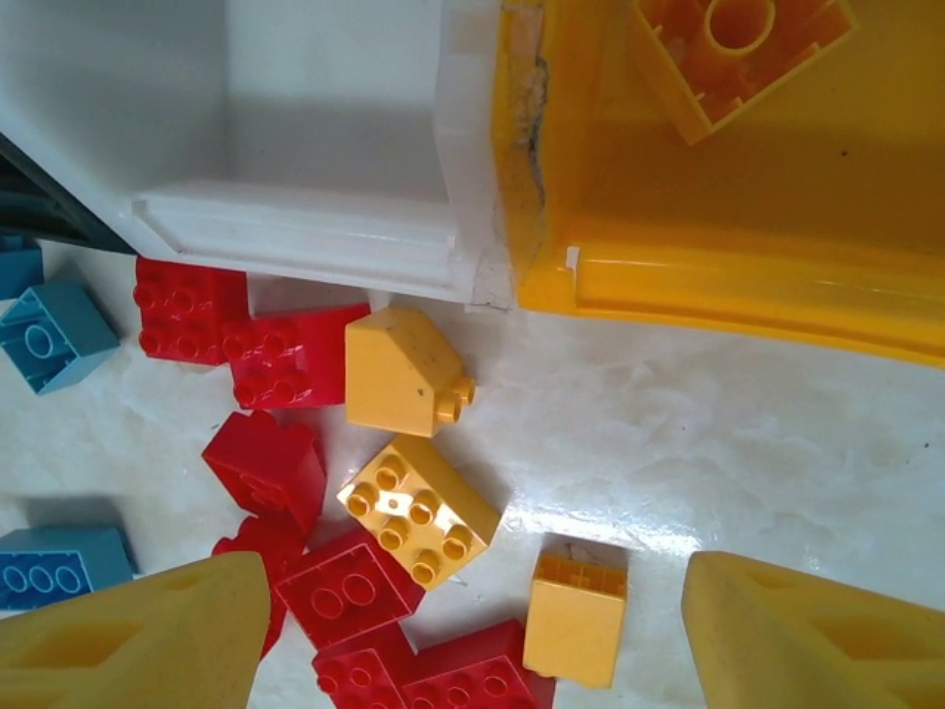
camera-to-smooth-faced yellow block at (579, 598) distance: 19.3cm
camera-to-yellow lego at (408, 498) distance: 19.6cm
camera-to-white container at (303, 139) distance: 19.0cm
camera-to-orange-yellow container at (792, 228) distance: 15.9cm
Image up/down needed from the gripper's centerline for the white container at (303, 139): up
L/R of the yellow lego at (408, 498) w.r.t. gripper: left
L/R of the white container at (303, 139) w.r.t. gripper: left
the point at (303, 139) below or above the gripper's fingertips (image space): above
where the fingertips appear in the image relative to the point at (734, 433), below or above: below
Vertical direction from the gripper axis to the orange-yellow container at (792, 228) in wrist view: up
